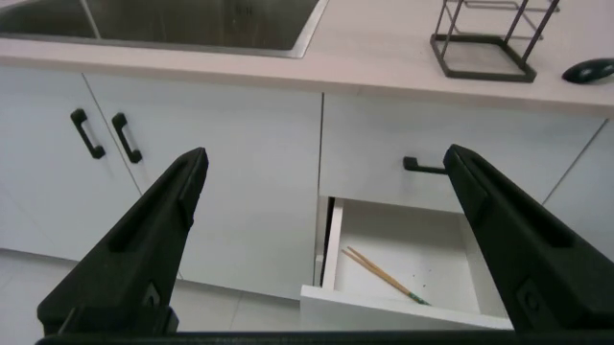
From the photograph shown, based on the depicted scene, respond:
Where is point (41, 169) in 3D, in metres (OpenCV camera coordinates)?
(-0.555, -0.016, 0.656)

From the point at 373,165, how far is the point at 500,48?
274 mm

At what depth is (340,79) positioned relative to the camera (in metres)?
0.414

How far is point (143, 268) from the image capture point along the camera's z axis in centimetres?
7.6

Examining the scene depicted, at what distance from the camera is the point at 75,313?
63 mm

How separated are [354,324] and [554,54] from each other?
1.720ft

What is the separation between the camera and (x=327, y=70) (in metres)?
0.432

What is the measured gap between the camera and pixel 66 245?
2.830 feet

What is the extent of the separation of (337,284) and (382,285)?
92mm

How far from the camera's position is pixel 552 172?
0.463 meters

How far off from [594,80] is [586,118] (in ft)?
0.185

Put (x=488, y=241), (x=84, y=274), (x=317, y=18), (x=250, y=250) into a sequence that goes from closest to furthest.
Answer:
(x=84, y=274)
(x=488, y=241)
(x=317, y=18)
(x=250, y=250)

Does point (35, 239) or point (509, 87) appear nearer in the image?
point (509, 87)

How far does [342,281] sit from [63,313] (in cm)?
60.3

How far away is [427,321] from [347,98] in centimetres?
32.2

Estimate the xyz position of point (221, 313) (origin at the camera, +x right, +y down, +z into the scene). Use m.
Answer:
(-0.241, 0.388, 0.889)

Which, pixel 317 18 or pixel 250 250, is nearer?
pixel 317 18

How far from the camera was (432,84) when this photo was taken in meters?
0.404

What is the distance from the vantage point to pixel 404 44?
1.698 ft

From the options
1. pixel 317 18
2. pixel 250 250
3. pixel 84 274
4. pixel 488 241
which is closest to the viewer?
pixel 84 274

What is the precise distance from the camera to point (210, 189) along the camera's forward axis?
60.5cm

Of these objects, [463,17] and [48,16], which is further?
[48,16]

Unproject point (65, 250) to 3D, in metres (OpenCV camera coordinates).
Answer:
(-0.678, 0.208, 0.881)
